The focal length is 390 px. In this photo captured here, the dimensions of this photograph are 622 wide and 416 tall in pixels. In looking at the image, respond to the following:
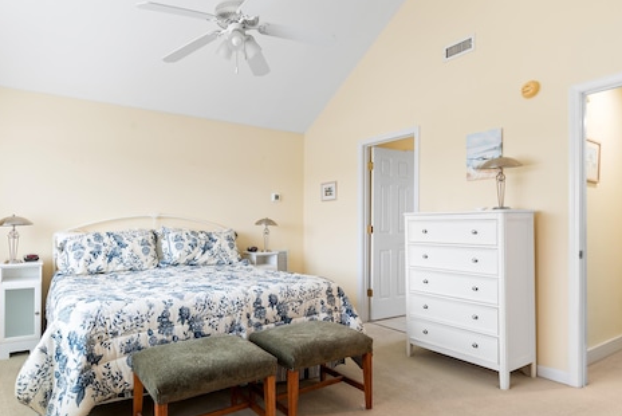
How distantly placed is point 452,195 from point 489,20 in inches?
58.2

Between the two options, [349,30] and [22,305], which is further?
[349,30]

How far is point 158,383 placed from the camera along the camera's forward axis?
163 cm

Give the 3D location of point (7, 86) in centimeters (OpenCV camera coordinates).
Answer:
(-292, -117, 348)

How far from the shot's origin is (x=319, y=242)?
5240 mm

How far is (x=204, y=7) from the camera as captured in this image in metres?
3.36

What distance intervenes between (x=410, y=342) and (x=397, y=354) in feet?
0.58

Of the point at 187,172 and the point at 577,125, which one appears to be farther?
the point at 187,172

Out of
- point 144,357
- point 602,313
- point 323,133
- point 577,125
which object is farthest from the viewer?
point 323,133

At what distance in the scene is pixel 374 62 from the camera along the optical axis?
14.8 feet

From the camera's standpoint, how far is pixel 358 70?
15.5ft

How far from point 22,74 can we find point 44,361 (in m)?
2.84

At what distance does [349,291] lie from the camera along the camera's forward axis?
475cm

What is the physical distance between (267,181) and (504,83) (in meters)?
2.91

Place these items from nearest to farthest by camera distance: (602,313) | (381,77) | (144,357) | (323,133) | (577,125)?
1. (144,357)
2. (577,125)
3. (602,313)
4. (381,77)
5. (323,133)

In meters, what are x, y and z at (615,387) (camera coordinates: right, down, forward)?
(2.13, 1.27, 2.93)

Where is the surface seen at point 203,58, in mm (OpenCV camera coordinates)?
(-1127, -1533, 3960)

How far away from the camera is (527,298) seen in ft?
10.1

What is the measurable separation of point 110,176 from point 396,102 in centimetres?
316

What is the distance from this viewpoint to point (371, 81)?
455 cm

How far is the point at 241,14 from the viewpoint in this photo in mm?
2224

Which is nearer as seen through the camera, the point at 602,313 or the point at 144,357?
the point at 144,357

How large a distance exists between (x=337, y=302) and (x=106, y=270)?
2.13 meters
